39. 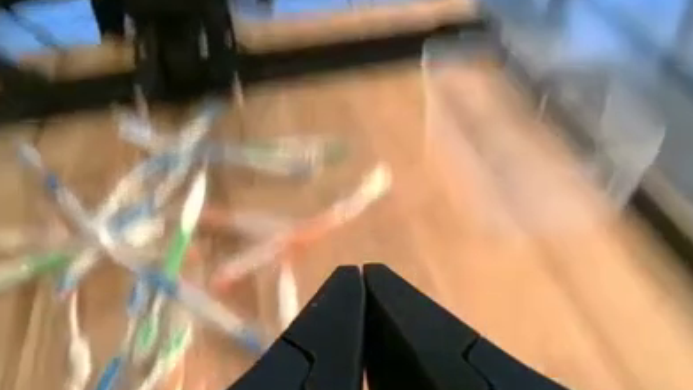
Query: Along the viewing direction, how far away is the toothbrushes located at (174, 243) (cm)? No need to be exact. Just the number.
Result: 46
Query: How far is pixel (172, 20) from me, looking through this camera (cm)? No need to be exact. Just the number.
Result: 60
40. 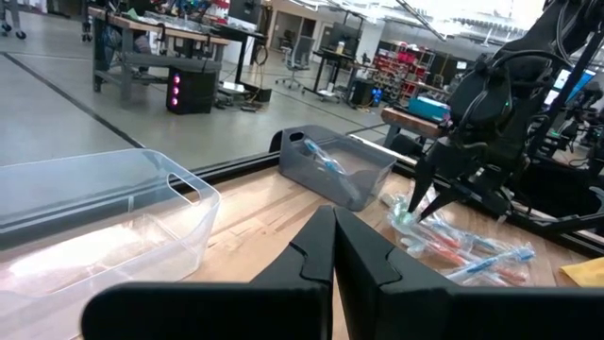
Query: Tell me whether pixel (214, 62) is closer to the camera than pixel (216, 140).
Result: No.
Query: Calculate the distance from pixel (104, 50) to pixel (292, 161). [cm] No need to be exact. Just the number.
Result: 383
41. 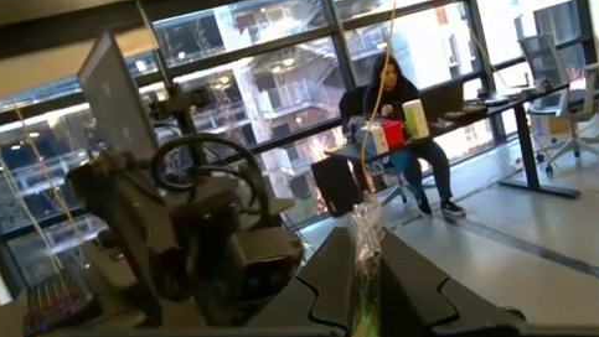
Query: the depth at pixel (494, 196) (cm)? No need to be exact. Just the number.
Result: 317
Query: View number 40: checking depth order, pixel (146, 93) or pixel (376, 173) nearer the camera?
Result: pixel (376, 173)
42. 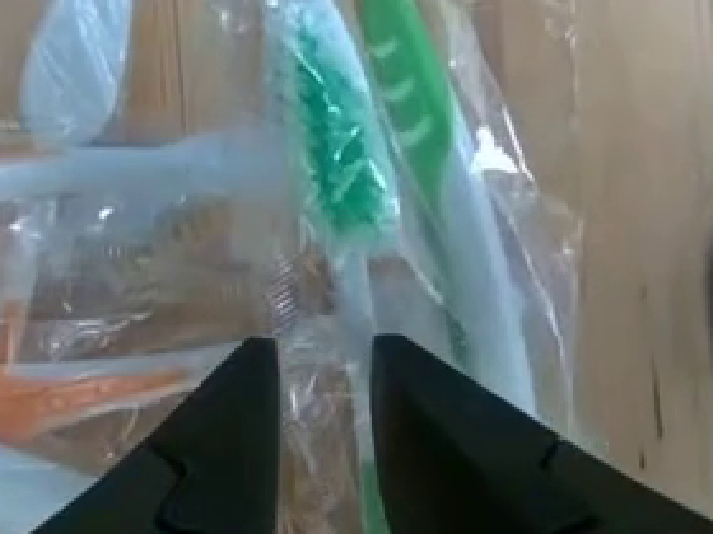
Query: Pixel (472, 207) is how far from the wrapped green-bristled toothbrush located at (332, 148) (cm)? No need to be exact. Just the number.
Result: 2
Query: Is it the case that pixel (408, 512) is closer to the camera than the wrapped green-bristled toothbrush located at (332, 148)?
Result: Yes.
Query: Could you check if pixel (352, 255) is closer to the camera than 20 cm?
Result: Yes.
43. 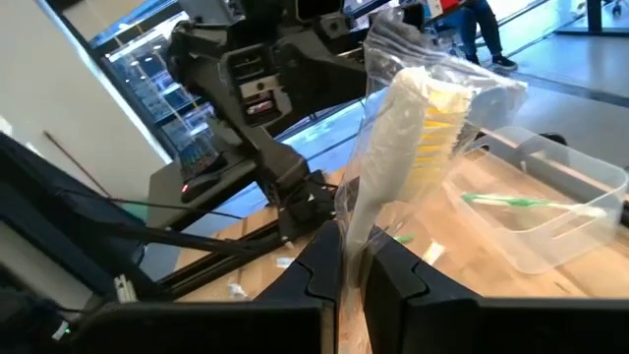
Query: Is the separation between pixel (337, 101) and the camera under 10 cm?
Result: No.
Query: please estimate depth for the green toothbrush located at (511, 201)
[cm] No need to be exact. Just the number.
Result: 46
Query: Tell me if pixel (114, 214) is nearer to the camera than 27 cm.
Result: No.
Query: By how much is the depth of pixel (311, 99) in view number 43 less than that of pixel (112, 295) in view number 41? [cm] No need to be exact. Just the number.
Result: 72
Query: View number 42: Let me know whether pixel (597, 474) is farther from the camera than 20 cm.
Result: No.
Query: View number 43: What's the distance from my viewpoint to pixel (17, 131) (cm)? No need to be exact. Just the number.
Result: 314
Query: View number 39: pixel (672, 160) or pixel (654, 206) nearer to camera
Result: pixel (654, 206)
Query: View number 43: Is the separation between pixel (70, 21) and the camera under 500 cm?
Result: Yes.
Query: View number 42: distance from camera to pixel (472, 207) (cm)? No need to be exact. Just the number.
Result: 13
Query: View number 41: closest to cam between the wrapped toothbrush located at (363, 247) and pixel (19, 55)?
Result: wrapped toothbrush located at (363, 247)
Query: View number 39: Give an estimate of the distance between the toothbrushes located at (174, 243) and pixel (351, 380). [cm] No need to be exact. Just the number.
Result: 42
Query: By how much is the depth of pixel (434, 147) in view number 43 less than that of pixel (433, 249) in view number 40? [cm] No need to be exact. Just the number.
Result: 37
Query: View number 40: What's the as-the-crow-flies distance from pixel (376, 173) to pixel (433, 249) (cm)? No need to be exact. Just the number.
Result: 14
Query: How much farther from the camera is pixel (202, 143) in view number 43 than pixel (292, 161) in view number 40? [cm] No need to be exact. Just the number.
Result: 71
